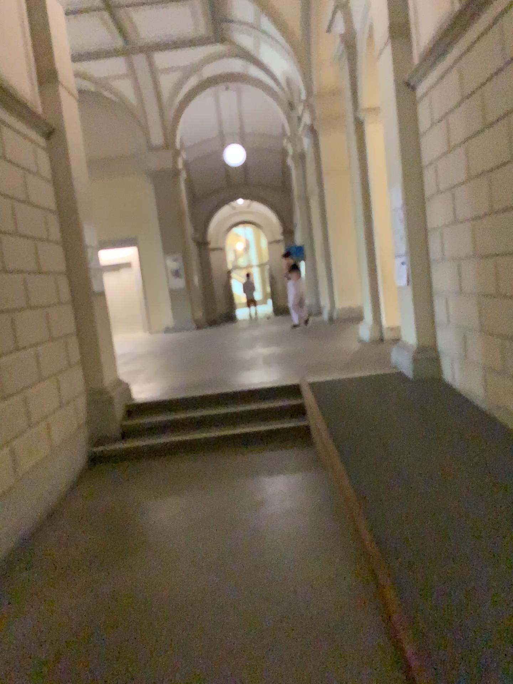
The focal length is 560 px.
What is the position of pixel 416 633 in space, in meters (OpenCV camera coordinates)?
(0.61, 1.13, 2.15)

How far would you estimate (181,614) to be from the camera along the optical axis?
256 cm

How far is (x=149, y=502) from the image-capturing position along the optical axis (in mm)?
3992

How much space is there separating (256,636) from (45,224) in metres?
3.70

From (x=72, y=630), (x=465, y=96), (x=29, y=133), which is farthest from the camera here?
(x=29, y=133)

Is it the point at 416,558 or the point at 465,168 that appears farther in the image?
the point at 465,168

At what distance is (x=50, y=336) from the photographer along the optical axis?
4.63 meters

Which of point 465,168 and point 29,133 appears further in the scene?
point 29,133

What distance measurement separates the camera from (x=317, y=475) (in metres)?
4.12

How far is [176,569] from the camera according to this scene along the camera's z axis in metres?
2.99

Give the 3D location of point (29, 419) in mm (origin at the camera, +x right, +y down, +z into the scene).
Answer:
(-1625, 566, 3979)

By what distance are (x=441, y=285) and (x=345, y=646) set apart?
334 cm

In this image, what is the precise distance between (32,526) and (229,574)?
5.25 ft

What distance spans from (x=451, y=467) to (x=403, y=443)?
0.49 m

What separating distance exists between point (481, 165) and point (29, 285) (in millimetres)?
3398

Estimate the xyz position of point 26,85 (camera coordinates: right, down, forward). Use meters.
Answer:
(-1.81, -1.99, 4.37)

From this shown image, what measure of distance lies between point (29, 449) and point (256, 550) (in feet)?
5.99

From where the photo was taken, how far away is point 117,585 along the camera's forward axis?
9.51ft

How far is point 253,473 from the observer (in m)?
4.34

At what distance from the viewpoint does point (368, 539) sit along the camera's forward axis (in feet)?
9.11

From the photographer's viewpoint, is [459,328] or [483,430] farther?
[459,328]

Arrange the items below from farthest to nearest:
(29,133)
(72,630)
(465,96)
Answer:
(29,133), (465,96), (72,630)

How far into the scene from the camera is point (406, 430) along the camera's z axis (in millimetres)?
4148
